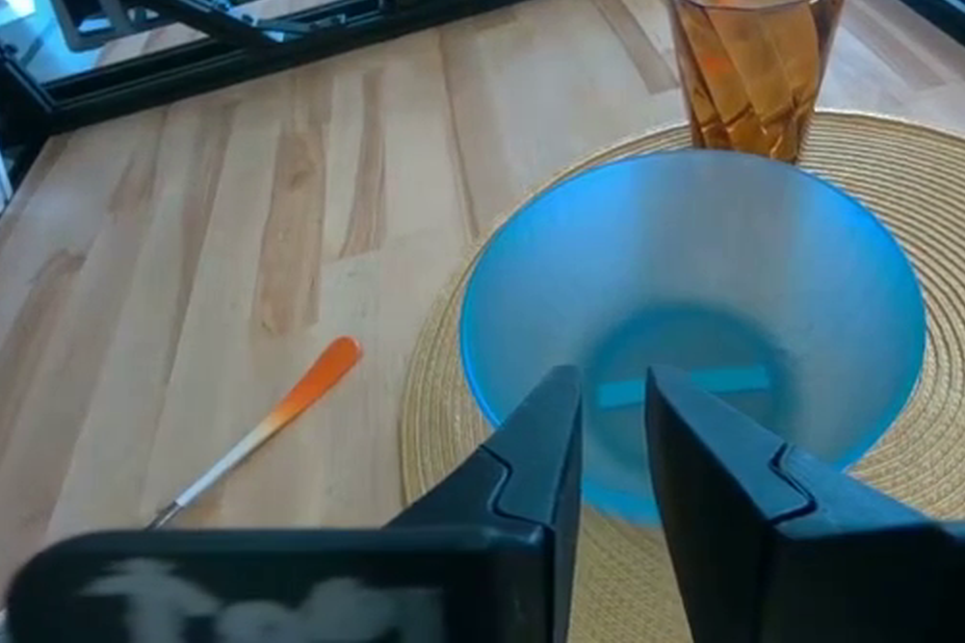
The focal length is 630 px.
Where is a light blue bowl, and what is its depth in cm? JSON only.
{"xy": [694, 260], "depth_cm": 31.4}
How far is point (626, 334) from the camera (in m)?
0.314
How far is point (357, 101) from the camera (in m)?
0.515
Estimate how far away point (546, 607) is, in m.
0.062
